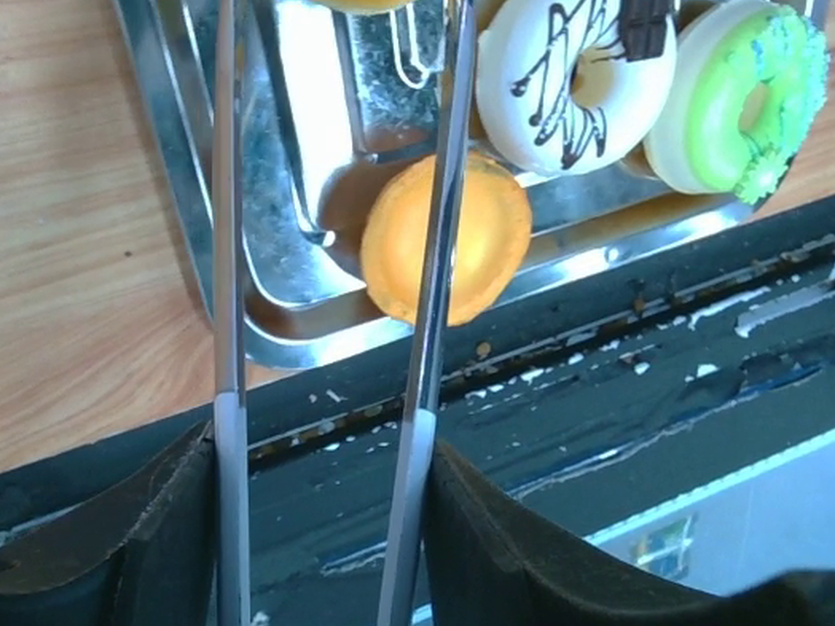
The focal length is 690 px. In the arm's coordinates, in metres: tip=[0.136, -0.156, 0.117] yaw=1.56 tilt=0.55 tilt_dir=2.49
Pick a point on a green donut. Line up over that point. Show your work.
Green donut: at (772, 53)
Going straight down, the gripper lands at: (225, 296)
Offset right in the picture ≈ 0.188 m
Offset up in the picture ≈ 0.078 m
Picture right, in the arm's axes = (cos(yaw), sin(yaw)) = (cos(1.56), sin(1.56)) = (0.011, 1.000)
Picture up, in the arm's axes = (-sin(yaw), cos(yaw)) = (-1.000, 0.011)
Move = offset right * picture right + offset up * picture up = 0.188 * (0.011, 1.000) + 0.078 * (-1.000, 0.011) = (-0.076, 0.189) m
Target = tip + move = (0.136, -0.156) + (-0.076, 0.189) = (0.060, 0.033) m
Distance to move = sqrt((-0.076)^2 + 0.189^2) = 0.204 m
Lined up already (within 0.02 m)? 0.204 >= 0.02, so no
